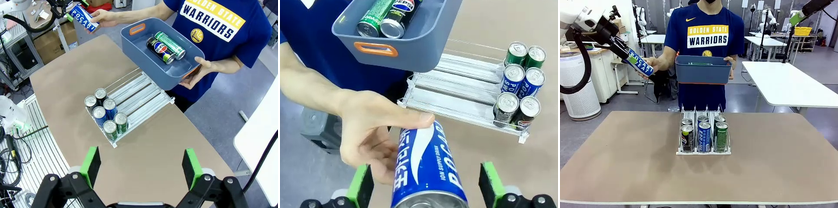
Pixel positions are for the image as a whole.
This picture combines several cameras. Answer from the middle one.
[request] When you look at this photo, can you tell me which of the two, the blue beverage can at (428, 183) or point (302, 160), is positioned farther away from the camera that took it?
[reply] Point (302, 160)
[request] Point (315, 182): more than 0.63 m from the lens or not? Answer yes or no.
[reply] Yes
